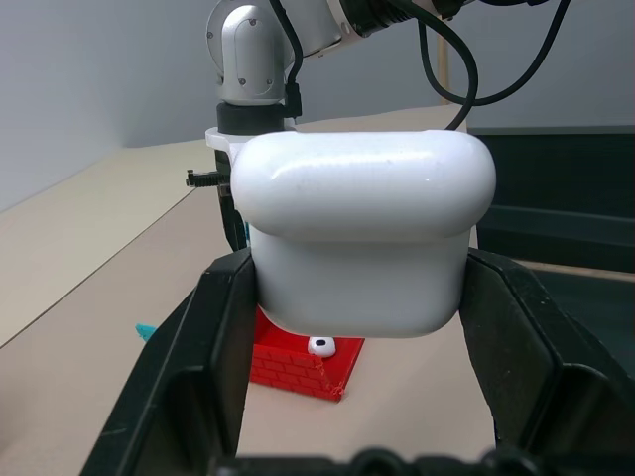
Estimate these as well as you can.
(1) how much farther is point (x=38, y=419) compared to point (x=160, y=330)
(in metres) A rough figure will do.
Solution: 0.18 meters.
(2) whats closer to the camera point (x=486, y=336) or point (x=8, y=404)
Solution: Point (x=486, y=336).
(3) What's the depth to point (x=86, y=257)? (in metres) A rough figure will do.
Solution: 0.44 meters.
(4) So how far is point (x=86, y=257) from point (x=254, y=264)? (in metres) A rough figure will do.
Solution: 0.43 meters.
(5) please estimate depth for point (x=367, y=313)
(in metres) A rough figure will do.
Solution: 0.09 meters.
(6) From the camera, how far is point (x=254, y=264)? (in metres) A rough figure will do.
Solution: 0.09 meters.
